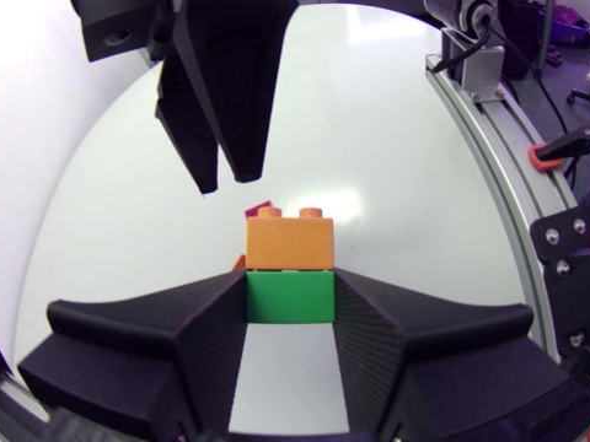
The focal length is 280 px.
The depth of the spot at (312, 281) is 10.1 centimetres.
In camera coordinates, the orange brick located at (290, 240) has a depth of 10.4 centimetres.
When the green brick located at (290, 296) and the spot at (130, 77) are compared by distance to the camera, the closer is the green brick located at (290, 296).
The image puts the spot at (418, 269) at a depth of 22.9 centimetres.
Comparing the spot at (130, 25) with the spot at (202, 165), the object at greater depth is the spot at (202, 165).
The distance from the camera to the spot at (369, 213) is 27.0 centimetres.
